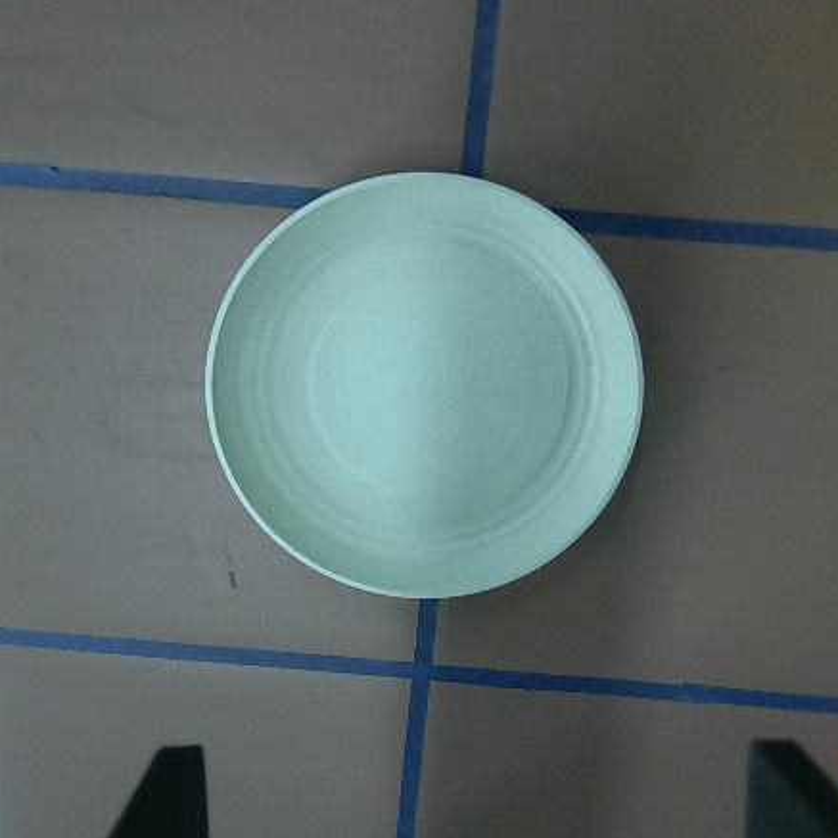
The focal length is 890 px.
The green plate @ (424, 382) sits 0.427 m from the camera.
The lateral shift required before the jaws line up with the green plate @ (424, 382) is 0.002 m to the left.
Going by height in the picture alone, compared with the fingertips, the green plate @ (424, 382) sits higher.
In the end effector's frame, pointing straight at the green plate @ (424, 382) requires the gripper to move up.
